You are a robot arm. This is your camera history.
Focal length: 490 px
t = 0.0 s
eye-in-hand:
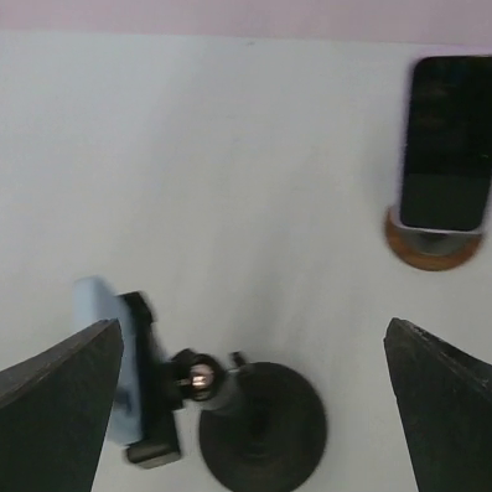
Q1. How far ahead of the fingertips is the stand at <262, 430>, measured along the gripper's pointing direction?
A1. 0.074 m

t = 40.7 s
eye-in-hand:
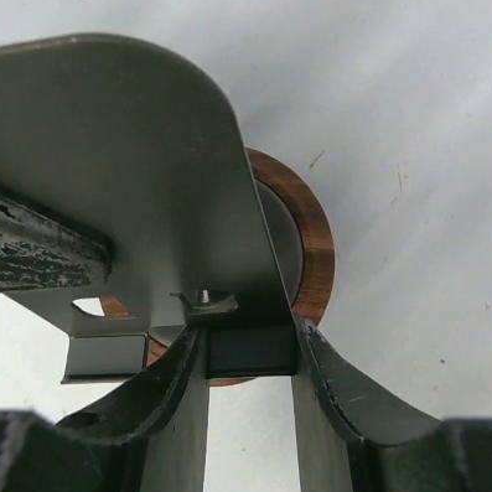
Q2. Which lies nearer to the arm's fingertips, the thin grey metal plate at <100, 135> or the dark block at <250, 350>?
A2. the dark block

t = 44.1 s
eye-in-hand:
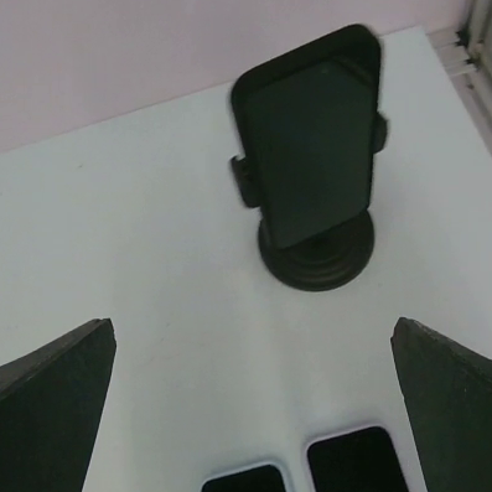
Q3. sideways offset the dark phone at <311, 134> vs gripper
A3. right by 0.029 m

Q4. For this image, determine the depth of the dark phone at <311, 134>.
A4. 0.245 m

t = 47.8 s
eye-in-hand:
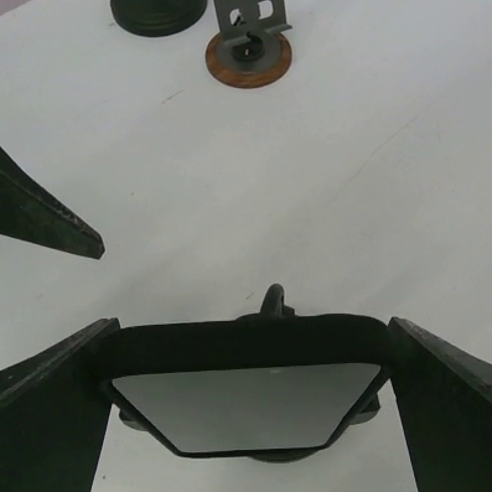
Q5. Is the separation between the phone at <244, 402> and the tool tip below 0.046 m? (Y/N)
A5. Y

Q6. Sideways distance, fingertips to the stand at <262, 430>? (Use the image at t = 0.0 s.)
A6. right by 0.007 m

